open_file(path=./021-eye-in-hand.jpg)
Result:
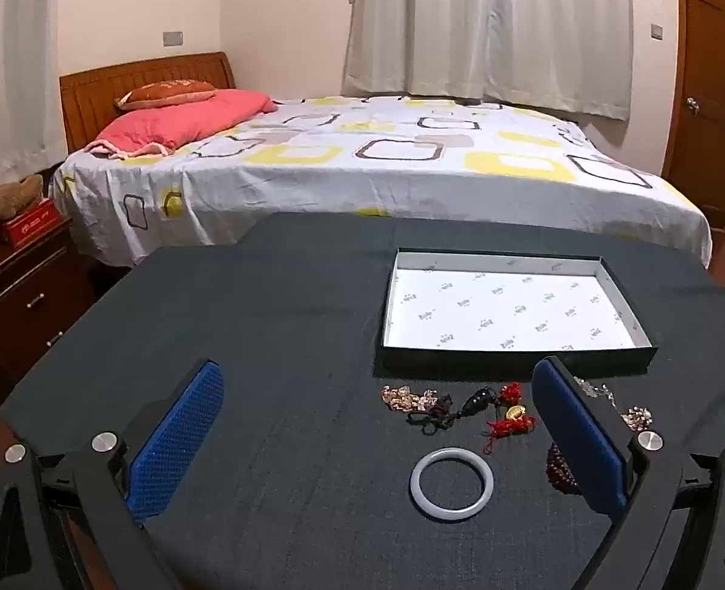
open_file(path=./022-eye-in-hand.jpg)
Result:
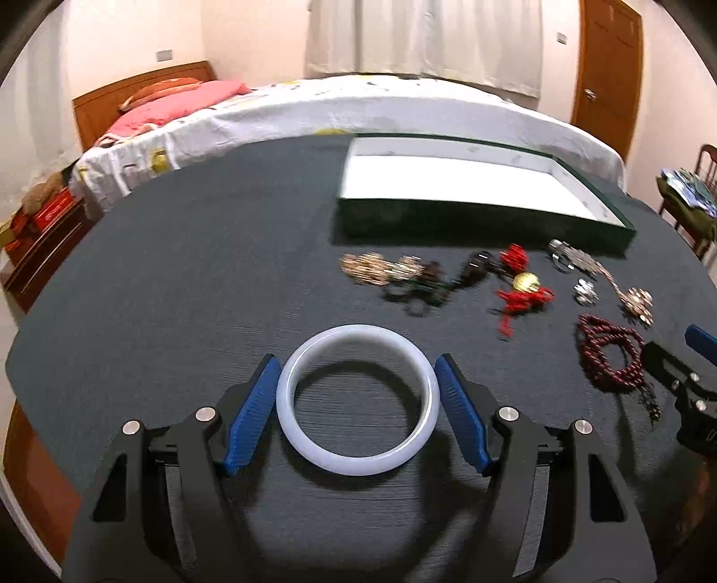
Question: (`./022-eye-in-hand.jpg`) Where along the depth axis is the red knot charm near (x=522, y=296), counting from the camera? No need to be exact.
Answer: 16 cm

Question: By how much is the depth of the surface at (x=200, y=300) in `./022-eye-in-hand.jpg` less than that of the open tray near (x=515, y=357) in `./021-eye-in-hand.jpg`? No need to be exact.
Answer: 18 cm

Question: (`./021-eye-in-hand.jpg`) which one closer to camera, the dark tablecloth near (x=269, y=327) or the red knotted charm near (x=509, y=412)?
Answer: the red knotted charm

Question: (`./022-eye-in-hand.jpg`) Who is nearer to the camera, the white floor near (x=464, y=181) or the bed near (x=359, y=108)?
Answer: the white floor

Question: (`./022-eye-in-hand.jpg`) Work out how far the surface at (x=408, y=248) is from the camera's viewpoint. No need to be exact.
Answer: 21 cm

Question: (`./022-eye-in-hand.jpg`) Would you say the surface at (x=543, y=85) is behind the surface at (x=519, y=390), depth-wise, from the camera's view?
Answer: yes

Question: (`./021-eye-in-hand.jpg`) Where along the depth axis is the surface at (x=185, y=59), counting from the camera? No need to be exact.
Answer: 161 cm

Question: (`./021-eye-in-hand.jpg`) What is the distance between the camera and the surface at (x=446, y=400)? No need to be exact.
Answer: 35 cm

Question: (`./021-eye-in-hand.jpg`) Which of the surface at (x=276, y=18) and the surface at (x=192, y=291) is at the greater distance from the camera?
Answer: the surface at (x=276, y=18)

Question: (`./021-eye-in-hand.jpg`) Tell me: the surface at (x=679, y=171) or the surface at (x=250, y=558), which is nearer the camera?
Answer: the surface at (x=250, y=558)

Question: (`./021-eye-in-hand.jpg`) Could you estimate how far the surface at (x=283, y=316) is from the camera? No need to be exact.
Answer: 47 cm

